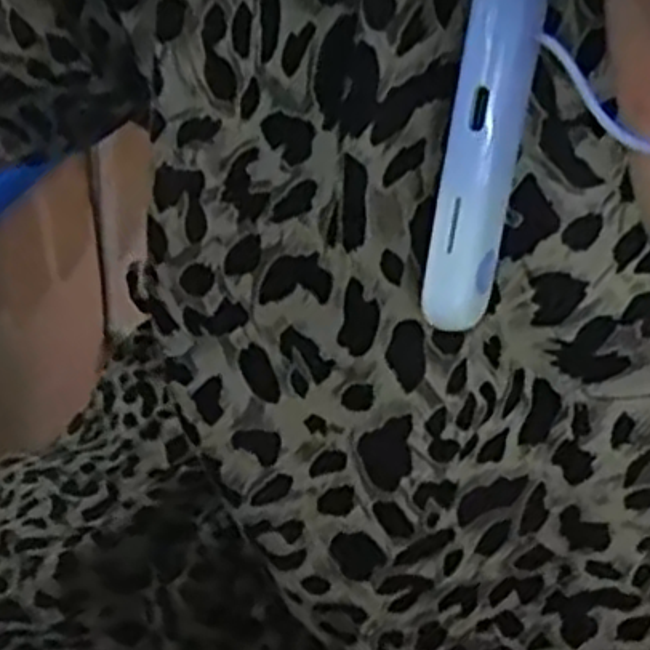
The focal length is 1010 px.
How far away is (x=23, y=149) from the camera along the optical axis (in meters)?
0.268

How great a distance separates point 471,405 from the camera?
26.3 centimetres

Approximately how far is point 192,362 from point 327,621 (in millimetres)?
98

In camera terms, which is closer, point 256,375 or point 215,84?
point 215,84

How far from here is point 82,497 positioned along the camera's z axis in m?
0.465

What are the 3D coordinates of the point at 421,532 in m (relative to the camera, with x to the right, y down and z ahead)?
(0.027, 0.058, 0.282)

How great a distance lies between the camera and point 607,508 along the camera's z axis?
27.7cm

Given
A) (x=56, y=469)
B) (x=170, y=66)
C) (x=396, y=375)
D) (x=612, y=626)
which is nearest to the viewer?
(x=170, y=66)

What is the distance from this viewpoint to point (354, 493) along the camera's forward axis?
0.910 ft

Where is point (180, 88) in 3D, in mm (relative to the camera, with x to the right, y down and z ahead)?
(-33, -53, 233)

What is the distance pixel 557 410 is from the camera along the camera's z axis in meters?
0.276

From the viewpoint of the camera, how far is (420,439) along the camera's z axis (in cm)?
26.4

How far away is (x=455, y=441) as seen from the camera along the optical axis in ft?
0.876

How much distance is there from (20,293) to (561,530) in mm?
536

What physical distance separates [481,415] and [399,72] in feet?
0.299

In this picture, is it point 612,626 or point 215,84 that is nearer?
point 215,84

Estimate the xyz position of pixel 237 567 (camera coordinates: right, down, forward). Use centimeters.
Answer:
(-3.5, 9.8, 39.8)

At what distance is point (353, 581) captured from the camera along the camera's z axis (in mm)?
291

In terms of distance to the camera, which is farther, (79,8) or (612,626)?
(612,626)

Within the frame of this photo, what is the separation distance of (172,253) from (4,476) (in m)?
0.300

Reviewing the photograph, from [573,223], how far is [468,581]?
0.371ft

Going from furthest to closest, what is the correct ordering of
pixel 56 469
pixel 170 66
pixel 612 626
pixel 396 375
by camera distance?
pixel 56 469 → pixel 612 626 → pixel 396 375 → pixel 170 66

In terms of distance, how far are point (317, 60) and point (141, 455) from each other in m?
0.265
